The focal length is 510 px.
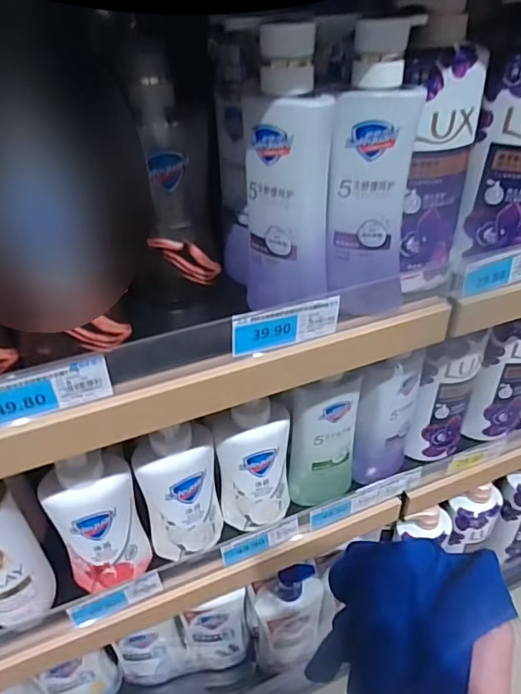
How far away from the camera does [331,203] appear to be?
1.362 ft

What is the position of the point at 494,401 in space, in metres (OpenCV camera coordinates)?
(0.328, 0.076, 0.707)

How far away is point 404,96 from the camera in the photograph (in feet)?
1.221

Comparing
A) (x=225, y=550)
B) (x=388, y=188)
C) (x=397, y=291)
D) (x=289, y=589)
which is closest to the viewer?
(x=388, y=188)

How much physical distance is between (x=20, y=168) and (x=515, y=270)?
452mm

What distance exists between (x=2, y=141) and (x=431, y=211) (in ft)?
1.121

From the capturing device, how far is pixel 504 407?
27.98 inches

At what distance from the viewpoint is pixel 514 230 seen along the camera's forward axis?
1.595ft

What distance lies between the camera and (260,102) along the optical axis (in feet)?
1.191

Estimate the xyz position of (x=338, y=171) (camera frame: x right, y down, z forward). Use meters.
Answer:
(0.061, -0.139, 0.399)

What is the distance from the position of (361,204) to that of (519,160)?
16.3 centimetres

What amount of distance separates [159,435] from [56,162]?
27.3 cm

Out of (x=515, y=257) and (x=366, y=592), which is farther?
(x=515, y=257)

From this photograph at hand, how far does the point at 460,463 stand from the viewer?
69.7 centimetres

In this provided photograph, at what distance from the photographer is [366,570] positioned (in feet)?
1.367

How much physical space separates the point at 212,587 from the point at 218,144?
508 mm

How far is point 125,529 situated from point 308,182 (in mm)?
401

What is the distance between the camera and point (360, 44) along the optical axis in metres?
0.355

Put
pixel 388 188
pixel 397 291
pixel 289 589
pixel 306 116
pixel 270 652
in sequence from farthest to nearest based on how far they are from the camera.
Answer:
pixel 270 652, pixel 289 589, pixel 397 291, pixel 388 188, pixel 306 116

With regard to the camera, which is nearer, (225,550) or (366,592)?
(366,592)

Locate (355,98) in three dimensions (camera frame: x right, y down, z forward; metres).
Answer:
(0.069, -0.180, 0.366)

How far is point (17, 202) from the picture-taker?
33.7cm

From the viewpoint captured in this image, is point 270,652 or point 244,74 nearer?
point 244,74
